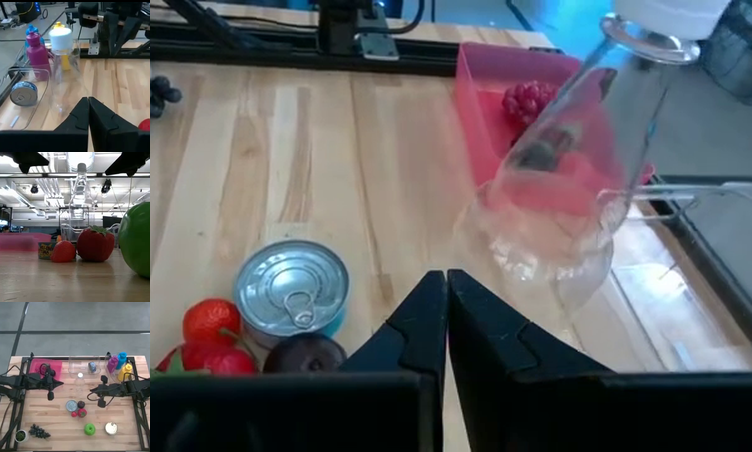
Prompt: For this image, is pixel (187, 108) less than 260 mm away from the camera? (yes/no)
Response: No

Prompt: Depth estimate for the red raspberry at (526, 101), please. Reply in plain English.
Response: The red raspberry at (526, 101) has a depth from the camera of 539 mm.

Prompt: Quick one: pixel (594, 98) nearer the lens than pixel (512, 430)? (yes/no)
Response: No

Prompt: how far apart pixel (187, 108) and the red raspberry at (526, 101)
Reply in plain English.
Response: The Euclidean distance from pixel (187, 108) to the red raspberry at (526, 101) measures 415 mm.

